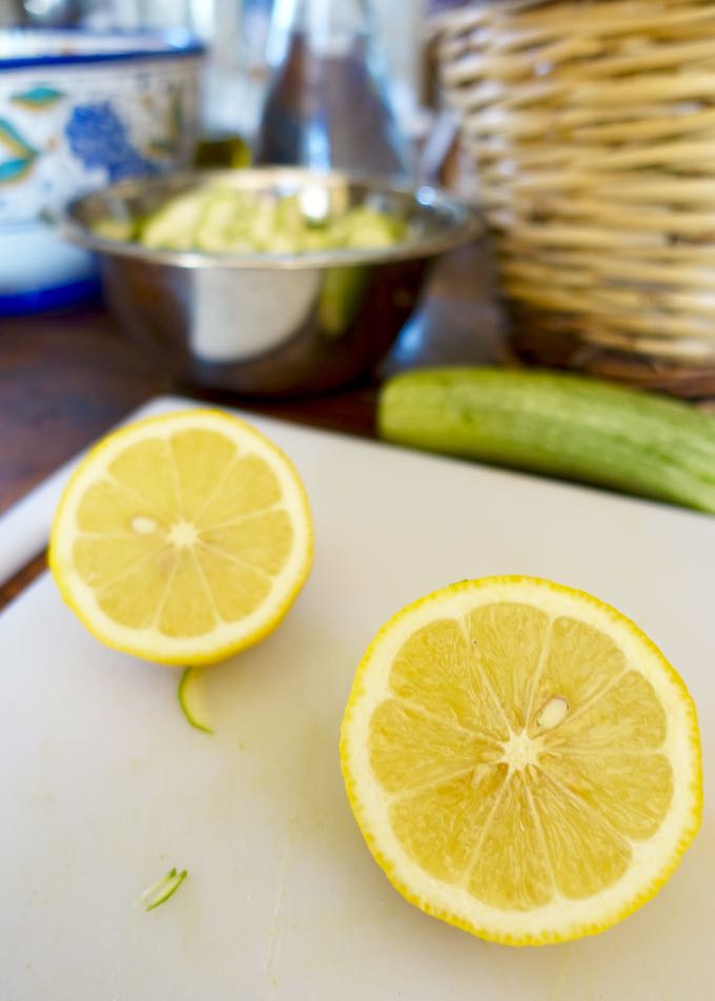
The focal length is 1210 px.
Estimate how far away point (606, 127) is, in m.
0.28
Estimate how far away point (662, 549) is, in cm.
27.3
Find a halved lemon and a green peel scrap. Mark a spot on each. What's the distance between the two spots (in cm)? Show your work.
Halved lemon: pixel (521, 760), depth ~ 20.6 cm
Green peel scrap: pixel (195, 699), depth ~ 23.9 cm
Gap across the image ~ 6.0 cm
Depth gap = 23.9 - 20.6 = 3.3 cm
Straight-line distance = sqrt(gap across the image**2 + depth gap**2) = sqrt(6.0**2 + 3.3**2) = 6.8 cm
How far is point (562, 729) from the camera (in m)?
0.21
